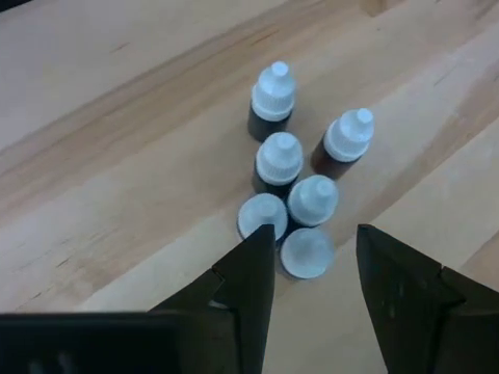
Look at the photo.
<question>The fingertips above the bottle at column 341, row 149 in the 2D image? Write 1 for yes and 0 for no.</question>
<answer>0</answer>
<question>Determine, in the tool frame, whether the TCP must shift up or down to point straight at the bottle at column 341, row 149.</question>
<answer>up</answer>
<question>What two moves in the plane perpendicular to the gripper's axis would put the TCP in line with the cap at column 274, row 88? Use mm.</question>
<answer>left by 16 millimeters, up by 45 millimeters</answer>
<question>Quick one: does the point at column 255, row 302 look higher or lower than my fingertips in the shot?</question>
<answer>lower</answer>
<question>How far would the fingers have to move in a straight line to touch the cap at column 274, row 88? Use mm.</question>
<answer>~60 millimeters</answer>
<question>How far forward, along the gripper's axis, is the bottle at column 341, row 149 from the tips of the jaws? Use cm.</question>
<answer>~3.6 centimeters</answer>
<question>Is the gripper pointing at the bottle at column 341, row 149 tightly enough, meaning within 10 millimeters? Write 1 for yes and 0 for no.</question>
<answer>0</answer>
